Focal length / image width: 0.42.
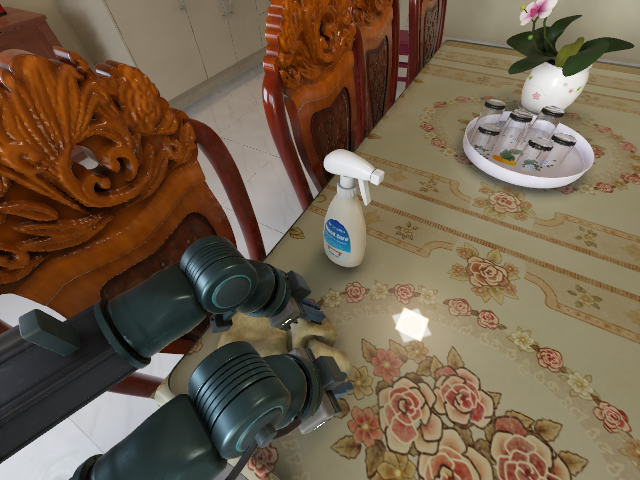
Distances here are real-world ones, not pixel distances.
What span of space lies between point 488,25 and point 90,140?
4.064 metres

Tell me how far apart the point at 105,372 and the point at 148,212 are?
278mm

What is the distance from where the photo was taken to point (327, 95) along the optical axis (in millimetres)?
754

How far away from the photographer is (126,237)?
44.2 centimetres

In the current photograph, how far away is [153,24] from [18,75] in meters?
2.487

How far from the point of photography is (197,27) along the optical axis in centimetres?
243.0

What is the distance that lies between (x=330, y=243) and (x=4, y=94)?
48.0cm

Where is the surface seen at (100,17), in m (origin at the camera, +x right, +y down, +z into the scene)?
(-1.481, -1.501, 1.941)

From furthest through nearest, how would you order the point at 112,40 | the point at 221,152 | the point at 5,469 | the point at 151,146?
the point at 112,40
the point at 5,469
the point at 221,152
the point at 151,146

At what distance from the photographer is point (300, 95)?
665mm

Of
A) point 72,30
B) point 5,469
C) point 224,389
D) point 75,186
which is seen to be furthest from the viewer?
point 72,30

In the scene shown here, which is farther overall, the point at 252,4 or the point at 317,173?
the point at 252,4

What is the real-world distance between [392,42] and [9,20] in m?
2.204

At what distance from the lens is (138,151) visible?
1.391ft

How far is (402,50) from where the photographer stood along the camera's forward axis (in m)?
2.347

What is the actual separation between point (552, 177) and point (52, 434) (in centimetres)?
192.6

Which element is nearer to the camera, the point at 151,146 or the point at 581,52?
the point at 151,146

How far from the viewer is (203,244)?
303 millimetres

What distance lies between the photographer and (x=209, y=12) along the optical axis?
97.29 inches

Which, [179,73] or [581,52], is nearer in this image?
[581,52]

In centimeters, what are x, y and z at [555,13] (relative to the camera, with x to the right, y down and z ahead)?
(227.9, -219.2, 278.4)

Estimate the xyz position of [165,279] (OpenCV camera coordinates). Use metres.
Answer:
(-0.152, 0.039, 0.282)

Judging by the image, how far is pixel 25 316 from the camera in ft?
0.693
